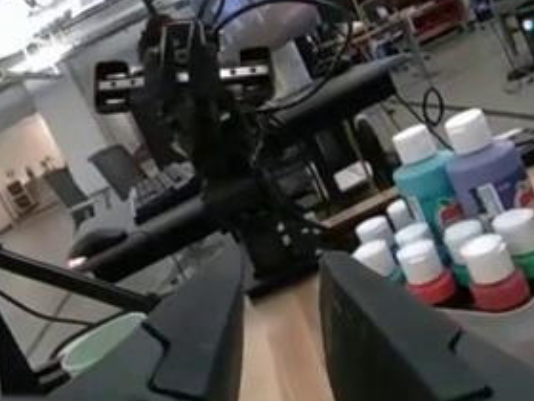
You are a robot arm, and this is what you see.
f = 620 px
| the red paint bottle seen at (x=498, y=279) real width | 1.1 inches |
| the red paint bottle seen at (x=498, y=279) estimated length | 1.9 inches |
